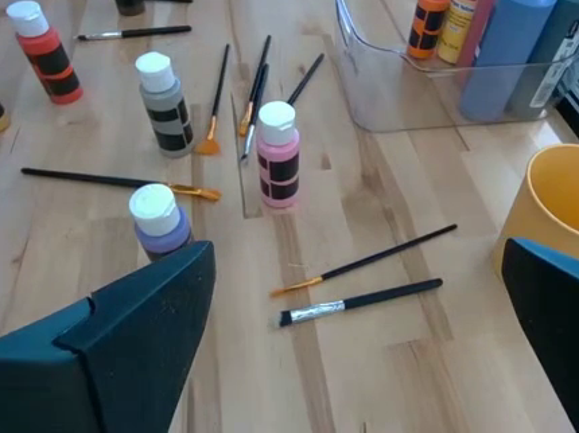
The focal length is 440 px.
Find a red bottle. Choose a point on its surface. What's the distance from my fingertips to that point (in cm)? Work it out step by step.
Where the fingertips would meet: at (370, 262), depth ≈ 10.9 cm
Red bottle: at (42, 51), depth ≈ 40.5 cm
Forward = object depth − fingertip depth = 40.5 − 10.9 = 29.6 cm
Right of the fingertips ≈ -27.8 cm
Down from the fingertips ≈ -14.6 cm
Straight-line distance = √(forward² + right² + down²) = √(29.6² + (-27.8)² + (-14.6)²) = 43.2 cm
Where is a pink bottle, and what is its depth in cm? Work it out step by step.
Position in the image: (278, 152)
Edge pixels: (256, 155), (299, 155)
Span in the image = 299 − 256 = 43 px
Actual span ≈ 3.3 cm
Distance from the camera = focal length × actual span ÷ span in the image = 440 × 3.3 ÷ 43 = 33.8 cm
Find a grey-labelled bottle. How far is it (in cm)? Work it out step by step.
Position in the image: (164, 102)
Edge pixels: (147, 110), (184, 97)
Span in the image = √((184 − 147)² + (110 − 97)²) = 39 px
Actual span ≈ 3.2 cm
Distance from the camera = focal length × actual span ÷ span in the image = 440 × 3.2 ÷ 39 = 36.1 cm
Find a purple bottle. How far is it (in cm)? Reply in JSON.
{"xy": [159, 218], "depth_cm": 26.2}
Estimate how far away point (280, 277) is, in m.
0.349
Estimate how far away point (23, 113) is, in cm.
44.2
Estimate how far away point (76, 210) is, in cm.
37.5
